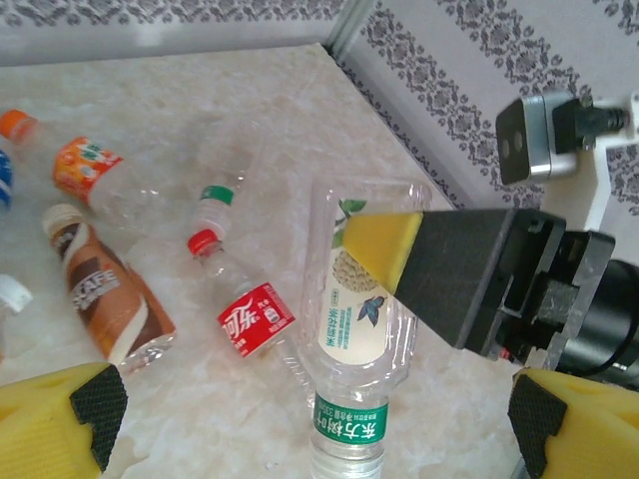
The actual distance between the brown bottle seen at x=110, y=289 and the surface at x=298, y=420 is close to 8.4 inches.
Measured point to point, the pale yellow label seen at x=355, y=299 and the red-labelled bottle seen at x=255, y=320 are 7.4 inches apart.
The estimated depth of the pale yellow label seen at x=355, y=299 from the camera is 7.3 inches.
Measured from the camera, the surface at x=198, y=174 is 18.7 inches away.
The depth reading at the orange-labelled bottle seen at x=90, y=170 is 14.0 inches.
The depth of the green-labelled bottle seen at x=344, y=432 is 7.8 inches.
